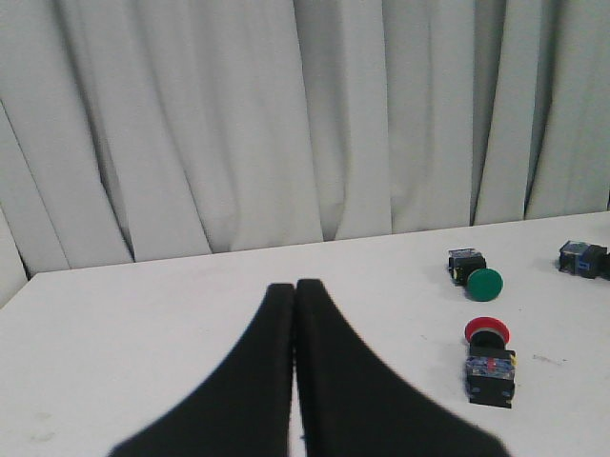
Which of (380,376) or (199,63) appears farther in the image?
(199,63)

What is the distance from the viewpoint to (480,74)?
61.3cm

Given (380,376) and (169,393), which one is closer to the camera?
(380,376)

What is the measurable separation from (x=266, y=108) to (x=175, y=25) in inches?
5.73

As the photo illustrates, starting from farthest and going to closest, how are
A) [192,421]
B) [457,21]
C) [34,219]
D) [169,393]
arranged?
[34,219] → [457,21] → [169,393] → [192,421]

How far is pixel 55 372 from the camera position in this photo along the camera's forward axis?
0.48 meters

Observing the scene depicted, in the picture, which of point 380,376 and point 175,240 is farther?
point 175,240

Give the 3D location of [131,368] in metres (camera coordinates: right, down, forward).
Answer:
(-0.175, 0.162, 0.473)

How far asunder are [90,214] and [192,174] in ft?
0.50

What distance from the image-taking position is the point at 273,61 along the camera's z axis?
1.913ft

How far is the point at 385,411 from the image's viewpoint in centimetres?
6.7

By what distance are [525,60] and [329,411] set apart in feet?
2.06

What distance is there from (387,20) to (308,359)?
0.57m

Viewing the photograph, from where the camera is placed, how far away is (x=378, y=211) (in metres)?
0.68

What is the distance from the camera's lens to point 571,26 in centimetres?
58.6

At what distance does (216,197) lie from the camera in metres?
0.66

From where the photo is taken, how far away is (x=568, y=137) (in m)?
0.64

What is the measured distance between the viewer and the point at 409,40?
591mm

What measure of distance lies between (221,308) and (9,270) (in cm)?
33.0

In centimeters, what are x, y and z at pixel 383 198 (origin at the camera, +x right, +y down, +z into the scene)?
(11.1, -1.3, 66.6)

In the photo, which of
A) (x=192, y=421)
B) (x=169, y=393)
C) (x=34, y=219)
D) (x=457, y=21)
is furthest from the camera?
(x=34, y=219)

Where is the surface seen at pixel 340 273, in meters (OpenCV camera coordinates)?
(0.046, 0.086, 0.604)

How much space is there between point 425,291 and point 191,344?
0.890ft
